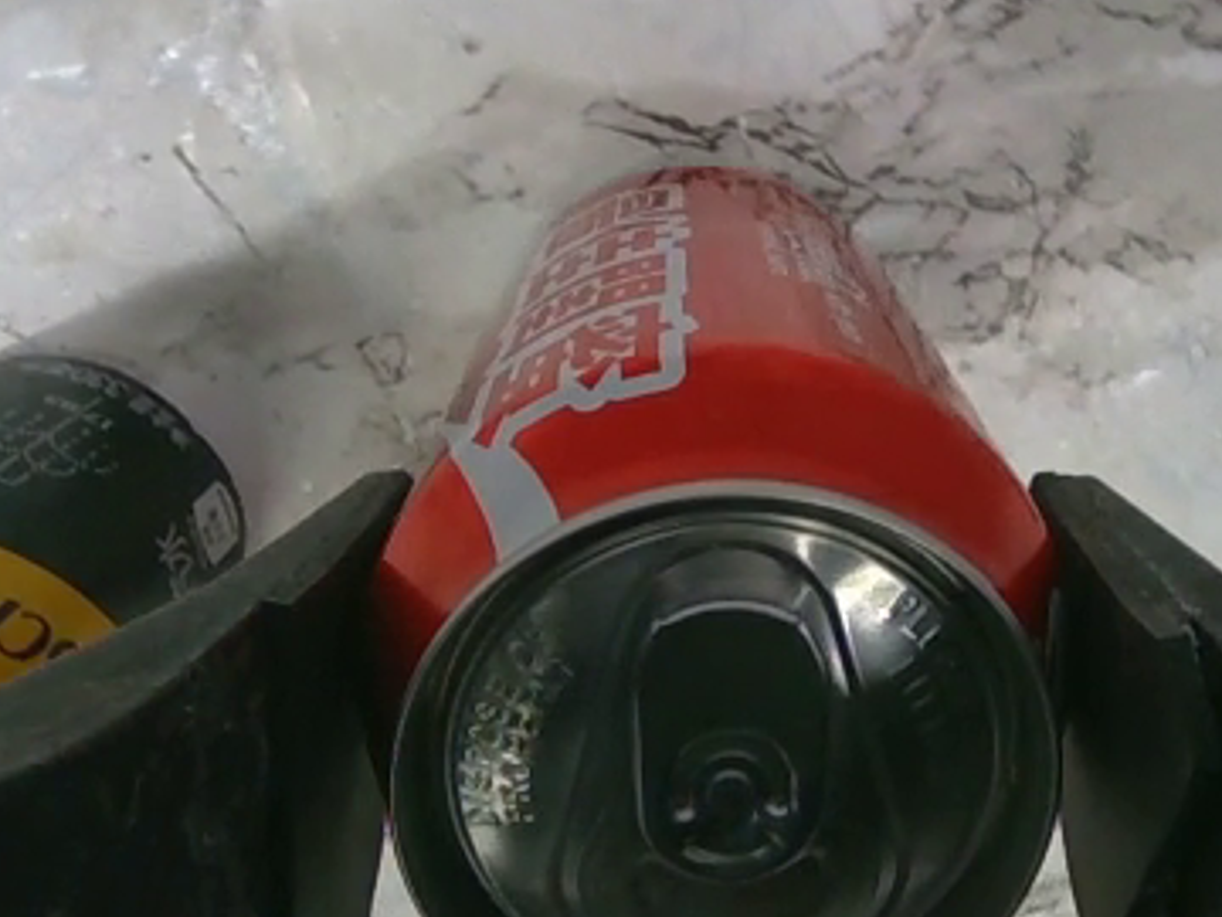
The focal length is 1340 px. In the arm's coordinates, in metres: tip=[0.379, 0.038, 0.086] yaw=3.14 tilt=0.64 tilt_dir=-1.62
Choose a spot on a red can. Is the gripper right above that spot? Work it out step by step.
Red can: pixel (724, 772)
Where the gripper would land: (732, 499)
Gap right in the picture ≈ -0.001 m
Gap up in the picture ≈ -0.003 m
Picture right, in the arm's axes = (cos(yaw), sin(yaw)) = (cos(3.14), sin(3.14)) = (-1.000, 0.002)
Picture up, in the arm's axes = (-sin(yaw), cos(yaw)) = (-0.002, -1.000)
Move = gap right × picture right + gap up × picture up = -0.001 × (-1.000, 0.002) + (-0.003) × (-0.002, -1.000) = (0.001, 0.003) m
Target = tip + move = (0.379, 0.038) + (0.001, 0.003) = (0.380, 0.041) m
Distance to move = √(0.001² + 0.003²) = 0.003 m
Lined up (within 0.02 m)? 0.003 < 0.02, so yes
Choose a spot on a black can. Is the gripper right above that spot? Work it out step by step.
Black can: pixel (28, 500)
Where the gripper would land: (732, 499)
Gap right in the picture ≈ -0.088 m
Gap up in the picture ≈ -0.006 m
Picture right, in the arm's axes = (cos(yaw), sin(yaw)) = (cos(3.14), sin(3.14)) = (-1.000, 0.002)
Picture up, in the arm's axes = (-sin(yaw), cos(yaw)) = (-0.002, -1.000)
Move = gap right × picture right + gap up × picture up = -0.088 × (-1.000, 0.002) + (-0.006) × (-0.002, -1.000) = (0.088, 0.006) m
Target = tip + move = (0.379, 0.038) + (0.088, 0.006) = (0.467, 0.044) m
Distance to move = √(0.088² + 0.006²) = 0.088 m
Lined up (within 0.02 m)? 0.088 ≥ 0.02, so no
